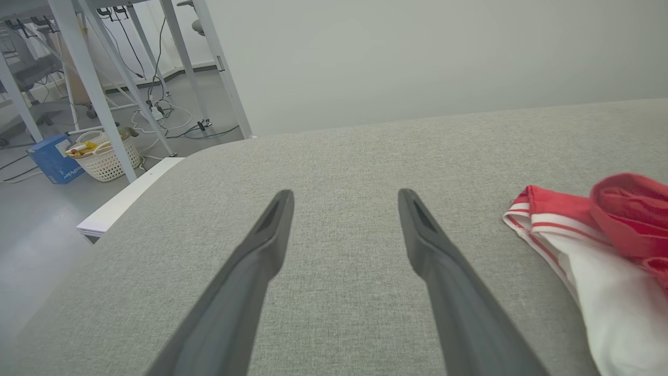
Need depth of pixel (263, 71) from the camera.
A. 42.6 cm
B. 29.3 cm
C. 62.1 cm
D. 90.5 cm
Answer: C
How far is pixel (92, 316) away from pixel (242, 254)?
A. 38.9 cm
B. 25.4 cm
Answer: B
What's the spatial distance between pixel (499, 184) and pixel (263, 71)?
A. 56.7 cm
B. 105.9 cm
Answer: A
